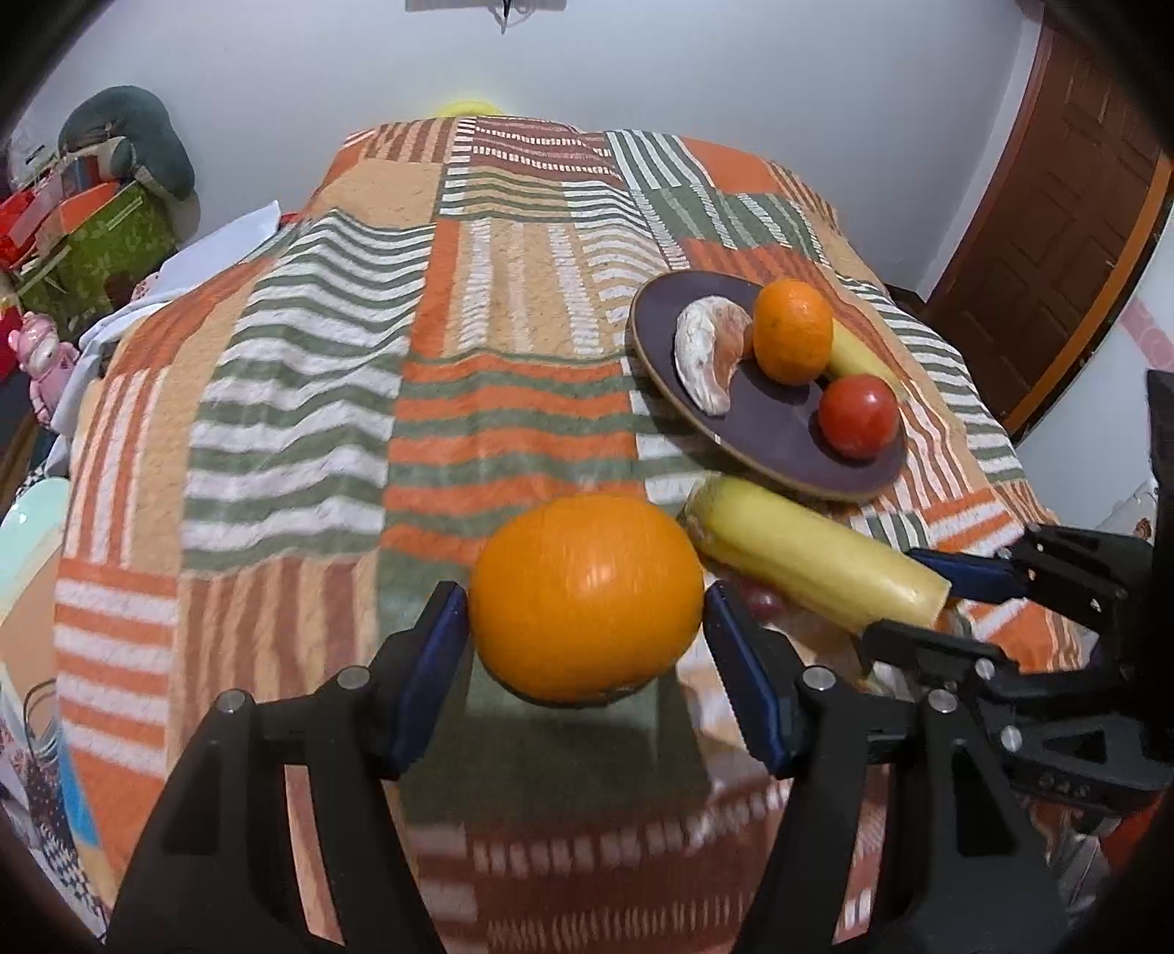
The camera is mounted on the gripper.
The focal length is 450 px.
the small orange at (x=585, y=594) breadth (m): 0.06
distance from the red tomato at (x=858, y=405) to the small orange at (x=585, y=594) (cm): 19
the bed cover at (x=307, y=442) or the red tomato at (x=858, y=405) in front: bed cover
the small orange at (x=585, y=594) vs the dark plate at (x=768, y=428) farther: dark plate
